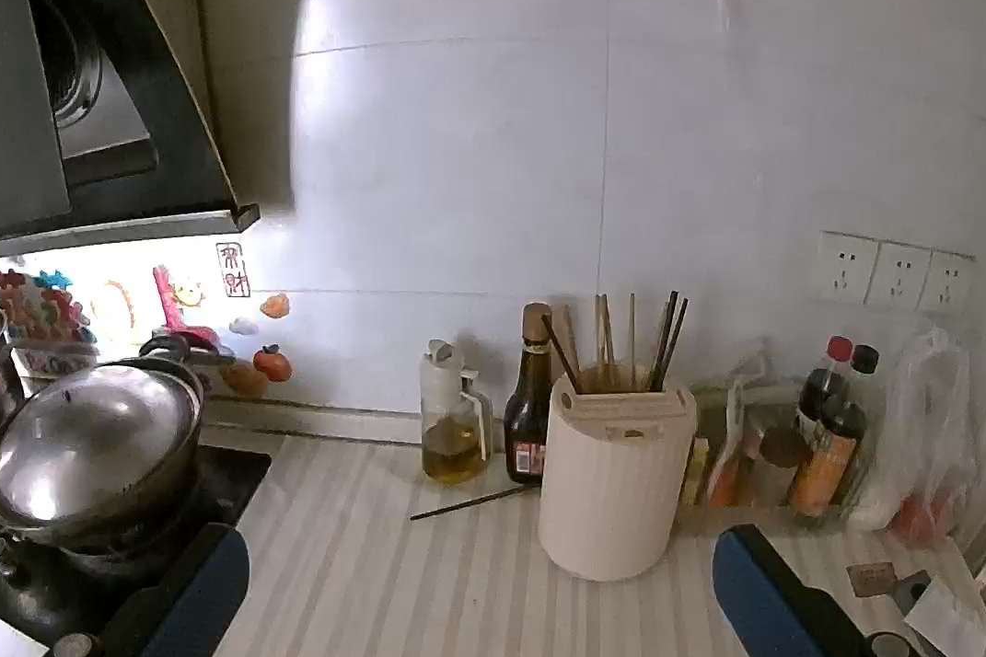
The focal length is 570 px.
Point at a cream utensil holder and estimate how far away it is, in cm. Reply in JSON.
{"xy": [610, 478], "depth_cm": 48.7}
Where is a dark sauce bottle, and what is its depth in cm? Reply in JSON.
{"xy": [529, 409], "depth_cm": 63.9}
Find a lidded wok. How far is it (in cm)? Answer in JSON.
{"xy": [90, 442], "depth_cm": 54.1}
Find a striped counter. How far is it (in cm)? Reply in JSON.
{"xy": [382, 582], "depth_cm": 57.5}
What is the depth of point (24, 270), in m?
0.72
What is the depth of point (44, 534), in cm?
44.5
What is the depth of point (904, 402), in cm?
50.3
